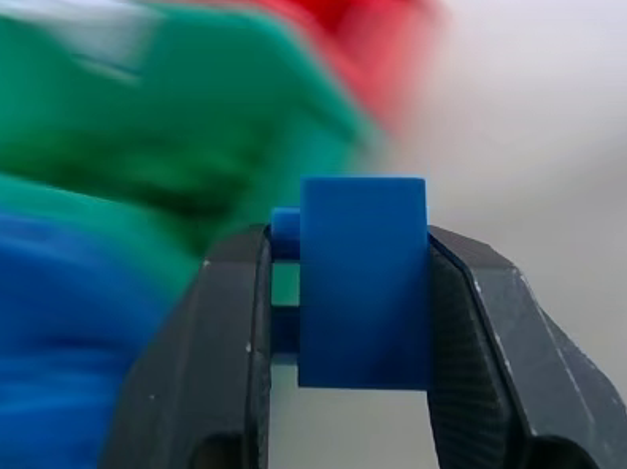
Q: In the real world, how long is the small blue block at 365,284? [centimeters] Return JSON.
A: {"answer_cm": 2.9}
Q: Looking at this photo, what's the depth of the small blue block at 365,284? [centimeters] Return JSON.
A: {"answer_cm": 8.6}
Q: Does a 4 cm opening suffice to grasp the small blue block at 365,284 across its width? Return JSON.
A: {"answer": true}
